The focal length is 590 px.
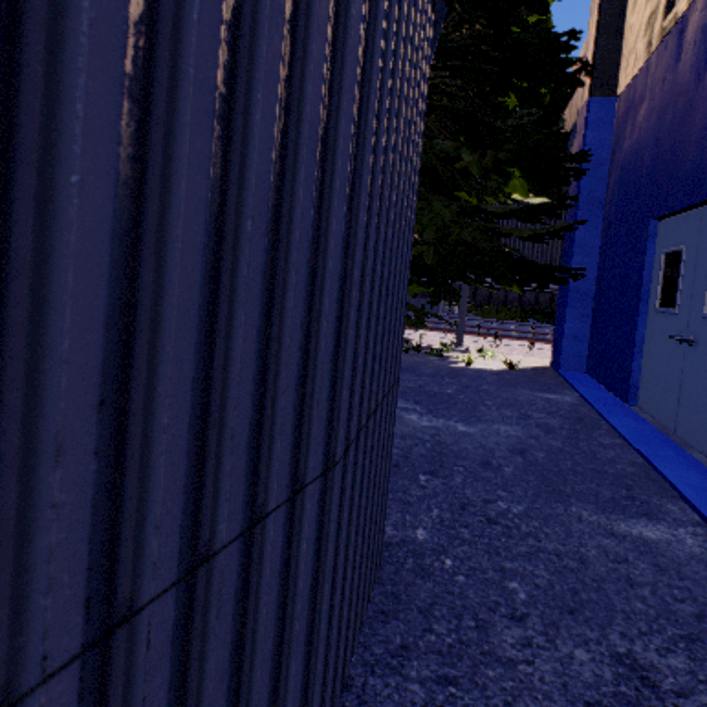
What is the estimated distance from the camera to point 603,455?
5569mm

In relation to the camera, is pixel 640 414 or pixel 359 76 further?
pixel 640 414

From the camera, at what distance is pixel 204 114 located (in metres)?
0.81

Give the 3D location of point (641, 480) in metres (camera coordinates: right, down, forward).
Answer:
(2.37, 1.02, 4.90)

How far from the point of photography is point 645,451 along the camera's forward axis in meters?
5.67

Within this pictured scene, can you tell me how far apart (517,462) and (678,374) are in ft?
8.85

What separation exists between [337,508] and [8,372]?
1.17 metres

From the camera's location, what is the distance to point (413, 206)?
271 cm

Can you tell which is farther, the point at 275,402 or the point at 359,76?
the point at 359,76

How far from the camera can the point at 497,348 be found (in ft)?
44.1

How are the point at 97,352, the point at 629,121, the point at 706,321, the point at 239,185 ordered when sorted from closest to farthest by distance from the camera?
the point at 97,352 → the point at 239,185 → the point at 706,321 → the point at 629,121

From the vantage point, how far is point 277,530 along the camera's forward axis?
1253 mm

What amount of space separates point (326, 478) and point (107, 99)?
3.48ft

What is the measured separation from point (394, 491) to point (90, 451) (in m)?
3.57

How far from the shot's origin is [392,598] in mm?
2800

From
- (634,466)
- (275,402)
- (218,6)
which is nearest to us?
(218,6)

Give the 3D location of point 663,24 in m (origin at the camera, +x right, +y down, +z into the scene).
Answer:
(4.27, -4.54, 7.68)

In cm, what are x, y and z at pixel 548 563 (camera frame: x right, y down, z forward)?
(106, 113, 329)

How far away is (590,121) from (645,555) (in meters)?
9.10

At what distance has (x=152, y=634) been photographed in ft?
2.91

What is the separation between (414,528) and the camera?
3.57m

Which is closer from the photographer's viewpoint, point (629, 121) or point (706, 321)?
point (706, 321)

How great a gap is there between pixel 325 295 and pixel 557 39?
25.1ft
